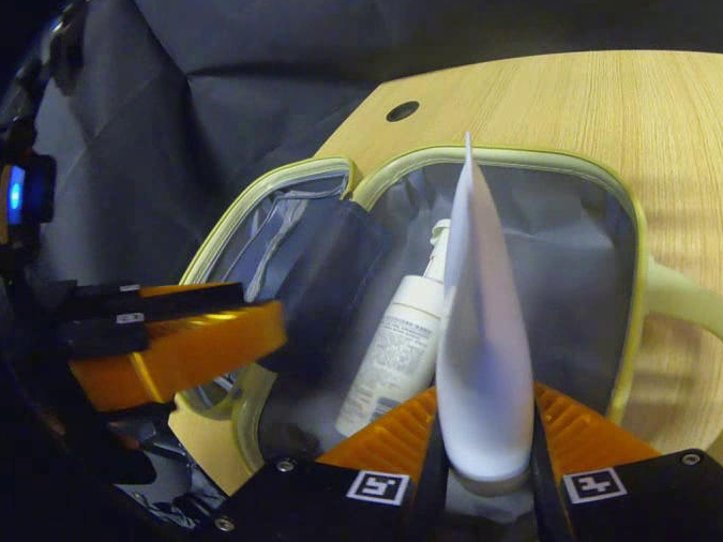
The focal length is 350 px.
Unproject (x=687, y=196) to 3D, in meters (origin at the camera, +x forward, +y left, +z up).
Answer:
(0.159, -0.230, 0.058)

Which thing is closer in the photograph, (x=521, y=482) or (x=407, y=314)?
(x=521, y=482)

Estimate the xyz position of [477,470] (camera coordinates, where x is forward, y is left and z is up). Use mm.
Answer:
(88, -29, -73)

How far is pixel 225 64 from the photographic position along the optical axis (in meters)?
0.556

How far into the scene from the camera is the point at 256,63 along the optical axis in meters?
0.540

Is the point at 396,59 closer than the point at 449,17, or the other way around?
the point at 449,17

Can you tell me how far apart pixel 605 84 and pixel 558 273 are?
27.7 cm

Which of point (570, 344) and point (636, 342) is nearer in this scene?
point (636, 342)

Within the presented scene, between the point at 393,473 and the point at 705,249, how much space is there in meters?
0.234

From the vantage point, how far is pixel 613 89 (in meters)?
0.244

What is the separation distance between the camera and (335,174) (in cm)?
33.5

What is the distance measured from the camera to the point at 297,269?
0.860 ft

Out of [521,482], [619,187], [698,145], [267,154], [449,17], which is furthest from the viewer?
[267,154]

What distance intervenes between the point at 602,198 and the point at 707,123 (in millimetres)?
184

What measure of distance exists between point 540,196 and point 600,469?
199 mm

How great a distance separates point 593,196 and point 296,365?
245 mm

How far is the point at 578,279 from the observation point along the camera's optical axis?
7.42 inches

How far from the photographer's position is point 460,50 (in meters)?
0.396

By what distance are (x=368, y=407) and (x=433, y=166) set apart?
201 millimetres

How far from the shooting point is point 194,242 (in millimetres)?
776

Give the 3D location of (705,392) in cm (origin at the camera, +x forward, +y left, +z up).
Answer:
(10.8, -17.8, -9.0)

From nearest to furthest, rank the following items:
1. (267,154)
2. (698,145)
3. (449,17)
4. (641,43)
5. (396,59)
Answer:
(698,145), (641,43), (449,17), (396,59), (267,154)

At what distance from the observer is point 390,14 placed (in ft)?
1.196
